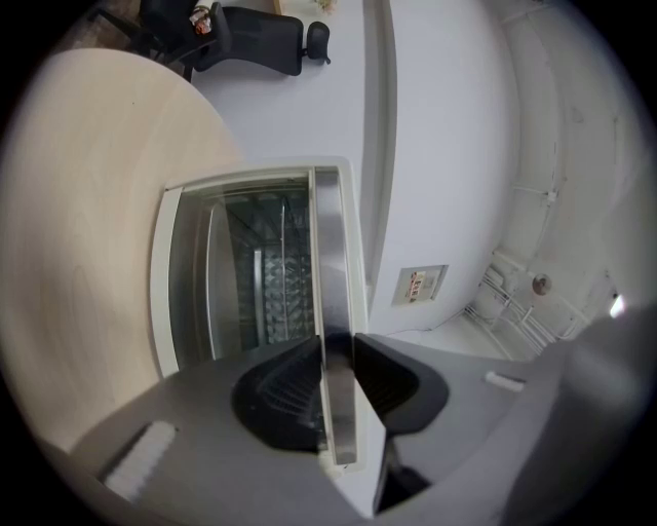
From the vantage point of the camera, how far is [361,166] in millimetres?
899

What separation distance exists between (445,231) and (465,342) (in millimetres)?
1473

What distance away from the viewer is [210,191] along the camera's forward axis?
0.488 feet

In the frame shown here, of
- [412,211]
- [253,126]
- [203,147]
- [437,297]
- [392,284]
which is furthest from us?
[437,297]

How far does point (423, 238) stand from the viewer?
42.29 inches

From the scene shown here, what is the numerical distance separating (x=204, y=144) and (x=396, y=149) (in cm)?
94.1

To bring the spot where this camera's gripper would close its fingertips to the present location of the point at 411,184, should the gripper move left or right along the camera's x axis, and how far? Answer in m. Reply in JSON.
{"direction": "right", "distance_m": 0.505}

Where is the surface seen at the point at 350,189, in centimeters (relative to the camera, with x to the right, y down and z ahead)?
(2.1, -7.7, 15.3)

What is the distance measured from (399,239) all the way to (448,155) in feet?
2.30

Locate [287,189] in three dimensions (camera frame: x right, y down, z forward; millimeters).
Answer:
(-51, -87, 171)

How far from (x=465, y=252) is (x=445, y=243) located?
35.2 centimetres

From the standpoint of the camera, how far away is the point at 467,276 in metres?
1.40

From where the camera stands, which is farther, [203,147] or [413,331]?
[413,331]

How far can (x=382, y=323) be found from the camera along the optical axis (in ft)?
4.89

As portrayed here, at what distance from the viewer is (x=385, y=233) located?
1011 mm

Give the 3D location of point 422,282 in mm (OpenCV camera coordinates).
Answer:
(858, 186, 1326)

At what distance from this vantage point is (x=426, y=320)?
1619 mm

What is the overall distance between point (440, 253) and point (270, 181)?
1434 millimetres

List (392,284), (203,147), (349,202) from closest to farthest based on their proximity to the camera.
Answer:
(349,202) → (203,147) → (392,284)

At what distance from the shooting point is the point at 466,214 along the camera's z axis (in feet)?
3.34

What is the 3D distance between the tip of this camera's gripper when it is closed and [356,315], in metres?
0.03

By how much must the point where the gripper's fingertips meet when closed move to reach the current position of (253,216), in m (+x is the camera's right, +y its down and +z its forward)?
(-0.131, -0.126, 0.115)

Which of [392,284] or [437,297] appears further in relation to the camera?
[437,297]

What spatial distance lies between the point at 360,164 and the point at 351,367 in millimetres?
1075

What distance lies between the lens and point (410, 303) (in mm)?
1436

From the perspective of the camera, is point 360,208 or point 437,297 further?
point 437,297

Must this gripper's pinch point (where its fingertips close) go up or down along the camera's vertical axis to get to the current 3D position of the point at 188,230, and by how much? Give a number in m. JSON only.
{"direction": "up", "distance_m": 0.095}
